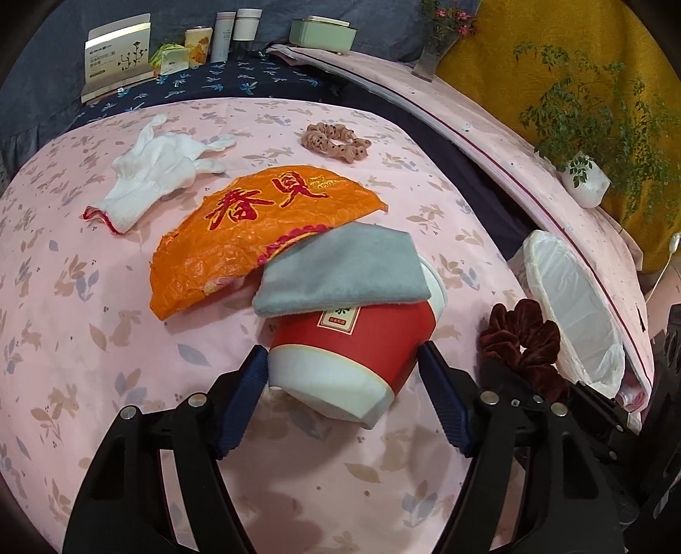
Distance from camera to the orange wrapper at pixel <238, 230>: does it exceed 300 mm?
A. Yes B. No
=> B
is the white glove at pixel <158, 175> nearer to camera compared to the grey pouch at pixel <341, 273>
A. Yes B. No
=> B
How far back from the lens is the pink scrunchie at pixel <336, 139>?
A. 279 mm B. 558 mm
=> A
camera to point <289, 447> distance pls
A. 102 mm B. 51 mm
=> A
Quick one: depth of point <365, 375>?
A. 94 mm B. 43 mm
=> A
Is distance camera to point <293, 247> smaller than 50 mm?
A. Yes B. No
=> B
